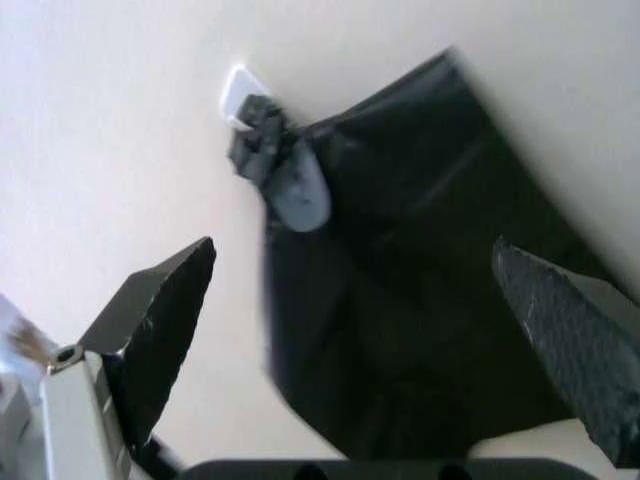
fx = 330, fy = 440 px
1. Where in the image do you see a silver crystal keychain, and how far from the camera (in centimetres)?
Not in frame
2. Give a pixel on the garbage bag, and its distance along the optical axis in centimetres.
(421,290), 32.4 cm
